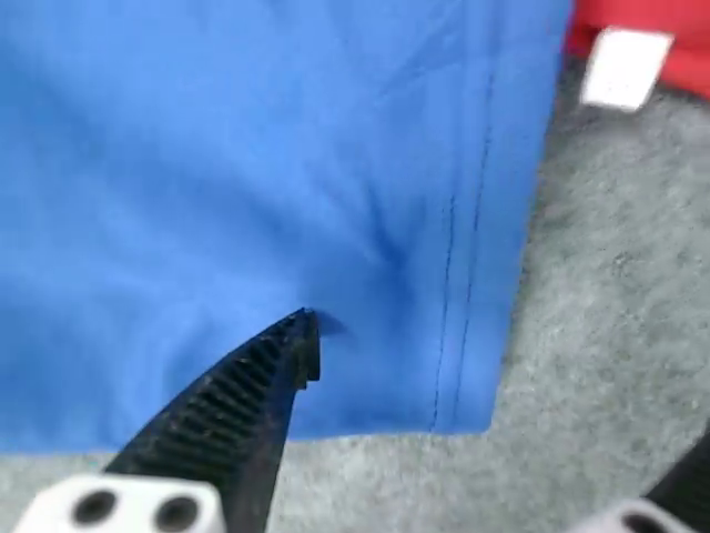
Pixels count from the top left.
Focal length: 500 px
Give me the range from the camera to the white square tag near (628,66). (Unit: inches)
4.4
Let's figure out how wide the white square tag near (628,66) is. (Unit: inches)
0.6
